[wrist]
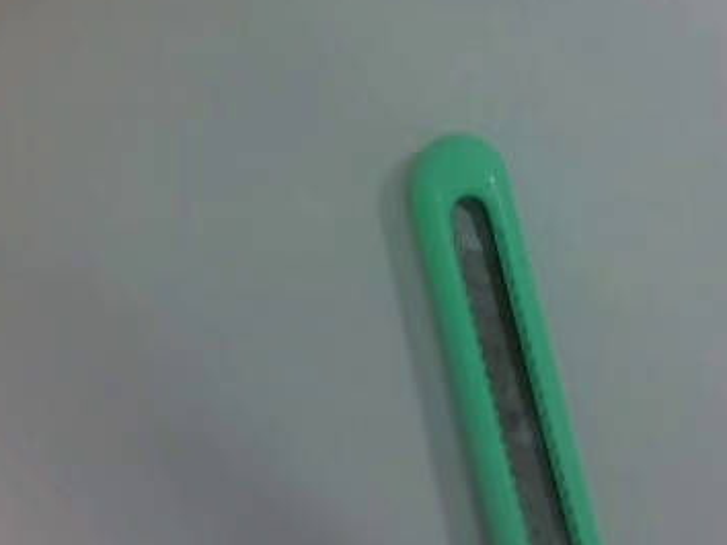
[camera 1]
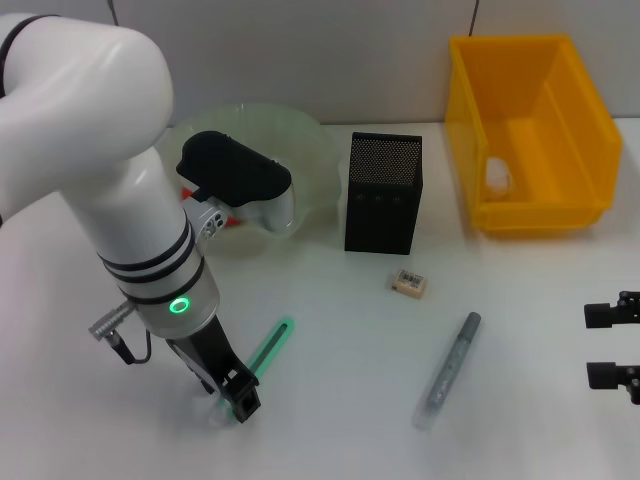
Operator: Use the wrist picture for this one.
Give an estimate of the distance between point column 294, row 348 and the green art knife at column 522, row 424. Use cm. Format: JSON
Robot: {"value_cm": 3.6}
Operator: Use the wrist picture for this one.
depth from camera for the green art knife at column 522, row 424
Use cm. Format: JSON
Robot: {"value_cm": 19.1}
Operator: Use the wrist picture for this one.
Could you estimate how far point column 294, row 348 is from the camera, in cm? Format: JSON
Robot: {"value_cm": 19.3}
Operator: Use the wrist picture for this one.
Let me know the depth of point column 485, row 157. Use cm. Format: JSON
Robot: {"value_cm": 19.2}
